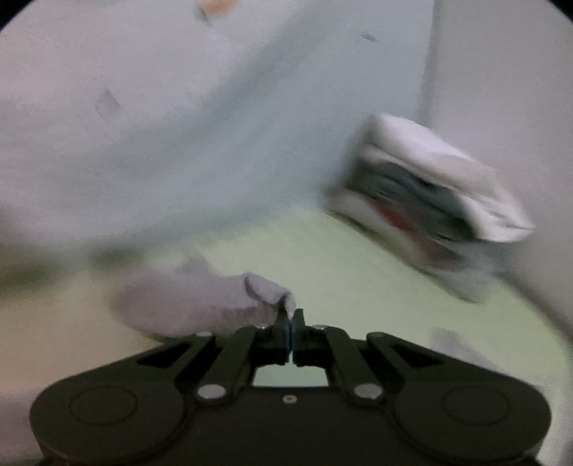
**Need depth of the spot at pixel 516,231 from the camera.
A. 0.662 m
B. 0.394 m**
B.

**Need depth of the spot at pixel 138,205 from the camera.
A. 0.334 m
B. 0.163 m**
A.

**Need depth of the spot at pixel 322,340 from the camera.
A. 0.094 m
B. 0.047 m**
A.

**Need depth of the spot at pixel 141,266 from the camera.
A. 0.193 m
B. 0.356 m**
B.

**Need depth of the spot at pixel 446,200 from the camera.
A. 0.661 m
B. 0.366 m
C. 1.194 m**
B.

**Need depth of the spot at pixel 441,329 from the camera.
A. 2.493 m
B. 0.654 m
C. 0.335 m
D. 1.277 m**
C.

